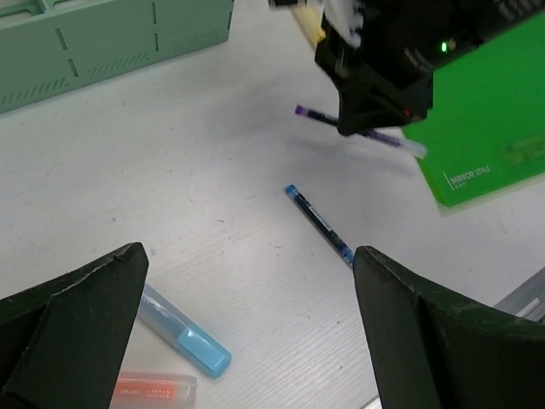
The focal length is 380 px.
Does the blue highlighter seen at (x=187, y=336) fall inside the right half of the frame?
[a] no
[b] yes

a

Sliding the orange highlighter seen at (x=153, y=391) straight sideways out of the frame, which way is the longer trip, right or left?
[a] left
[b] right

b

